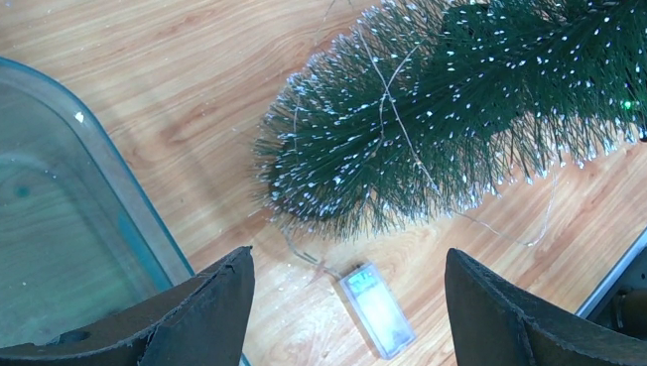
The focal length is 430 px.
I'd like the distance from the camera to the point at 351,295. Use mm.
349 mm
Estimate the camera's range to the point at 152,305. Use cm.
9.5 cm
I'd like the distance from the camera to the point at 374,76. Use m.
0.192 m
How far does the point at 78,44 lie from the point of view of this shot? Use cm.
34.6 cm
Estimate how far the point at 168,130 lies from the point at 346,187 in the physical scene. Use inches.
7.3 in
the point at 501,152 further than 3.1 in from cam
yes
